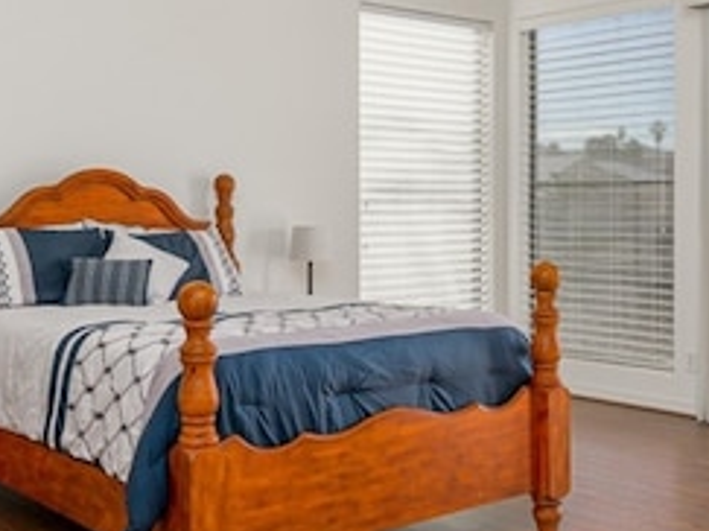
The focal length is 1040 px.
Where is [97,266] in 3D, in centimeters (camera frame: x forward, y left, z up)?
(424, 105, 0)

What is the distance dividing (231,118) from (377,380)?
2.55 m

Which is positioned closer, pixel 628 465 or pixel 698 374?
pixel 628 465

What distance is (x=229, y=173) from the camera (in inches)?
211

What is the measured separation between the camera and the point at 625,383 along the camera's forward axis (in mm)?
6096

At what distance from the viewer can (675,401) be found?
19.1 ft

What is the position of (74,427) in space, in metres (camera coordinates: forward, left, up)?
(3.16, 0.84, -0.48)

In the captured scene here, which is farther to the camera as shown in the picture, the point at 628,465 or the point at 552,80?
the point at 552,80

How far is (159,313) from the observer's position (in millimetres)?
3840

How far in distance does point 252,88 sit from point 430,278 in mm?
1662

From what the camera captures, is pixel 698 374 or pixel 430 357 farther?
pixel 698 374

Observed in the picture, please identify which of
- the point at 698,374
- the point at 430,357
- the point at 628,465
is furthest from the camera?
the point at 698,374

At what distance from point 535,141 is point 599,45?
730mm

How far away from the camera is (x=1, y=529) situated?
370 centimetres

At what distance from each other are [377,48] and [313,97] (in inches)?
23.6

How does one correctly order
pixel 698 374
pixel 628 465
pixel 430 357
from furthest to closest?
pixel 698 374, pixel 628 465, pixel 430 357

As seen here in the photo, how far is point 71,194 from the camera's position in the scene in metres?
4.69

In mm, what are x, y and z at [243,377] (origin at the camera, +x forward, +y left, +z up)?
(2905, 308, -308)

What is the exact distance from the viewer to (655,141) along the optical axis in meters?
5.95

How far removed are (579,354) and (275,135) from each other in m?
2.30

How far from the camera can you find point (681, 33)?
5.70 m

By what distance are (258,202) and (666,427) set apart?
2418 mm

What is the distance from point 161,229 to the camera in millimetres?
4937
